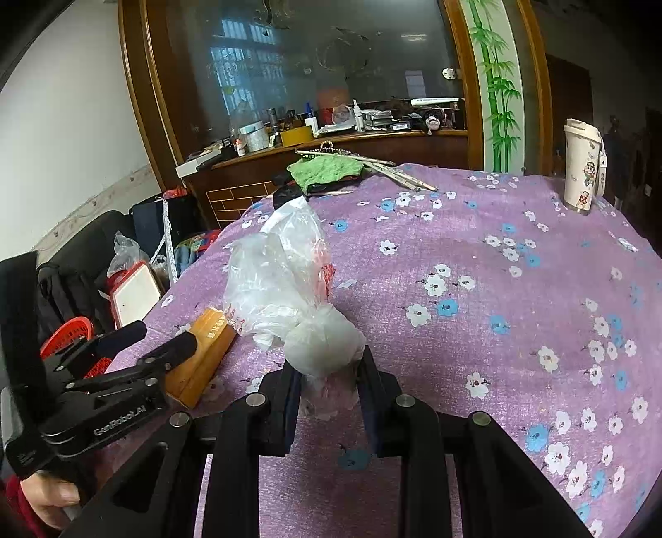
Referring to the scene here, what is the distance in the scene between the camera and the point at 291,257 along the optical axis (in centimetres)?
11.0

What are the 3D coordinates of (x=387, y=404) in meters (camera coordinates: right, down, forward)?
(0.020, 0.040, 0.077)

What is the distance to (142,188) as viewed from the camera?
46.84 inches

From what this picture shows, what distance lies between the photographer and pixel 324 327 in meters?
0.096

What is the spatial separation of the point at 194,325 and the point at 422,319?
0.212 meters

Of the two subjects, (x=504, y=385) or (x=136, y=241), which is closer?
(x=504, y=385)

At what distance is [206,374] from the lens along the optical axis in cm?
19.1

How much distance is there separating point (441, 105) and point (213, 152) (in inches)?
35.18

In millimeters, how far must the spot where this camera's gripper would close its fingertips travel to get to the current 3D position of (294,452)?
79

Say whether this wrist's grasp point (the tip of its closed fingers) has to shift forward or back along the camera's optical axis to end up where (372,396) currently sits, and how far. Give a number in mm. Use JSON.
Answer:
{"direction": "back", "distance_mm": 49}

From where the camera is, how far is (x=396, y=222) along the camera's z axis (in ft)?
1.124

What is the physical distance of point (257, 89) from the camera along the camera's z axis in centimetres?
78.3

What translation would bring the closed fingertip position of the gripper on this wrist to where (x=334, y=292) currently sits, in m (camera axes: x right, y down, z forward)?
(0.007, -0.029, 0.128)

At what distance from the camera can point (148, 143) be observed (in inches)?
37.78

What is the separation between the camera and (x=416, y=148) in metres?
0.629

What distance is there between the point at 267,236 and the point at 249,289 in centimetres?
2.5

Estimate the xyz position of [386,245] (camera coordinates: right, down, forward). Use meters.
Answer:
(0.074, -0.050, 0.307)

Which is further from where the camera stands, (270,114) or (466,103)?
(270,114)

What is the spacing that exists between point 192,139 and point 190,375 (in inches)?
49.67

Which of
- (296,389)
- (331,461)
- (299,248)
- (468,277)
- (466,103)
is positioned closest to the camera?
(296,389)

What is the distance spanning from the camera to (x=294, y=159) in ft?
2.445

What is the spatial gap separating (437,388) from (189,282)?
1.101 ft

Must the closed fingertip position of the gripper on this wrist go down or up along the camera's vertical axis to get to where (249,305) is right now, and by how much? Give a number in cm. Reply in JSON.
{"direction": "up", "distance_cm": 2.8}

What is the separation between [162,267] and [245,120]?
2.345ft

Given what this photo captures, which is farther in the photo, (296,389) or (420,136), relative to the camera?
(420,136)

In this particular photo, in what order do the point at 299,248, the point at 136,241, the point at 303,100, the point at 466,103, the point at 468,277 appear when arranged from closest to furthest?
the point at 299,248 → the point at 468,277 → the point at 466,103 → the point at 303,100 → the point at 136,241

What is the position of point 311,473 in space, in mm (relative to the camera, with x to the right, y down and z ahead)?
(-9, 119, 129)
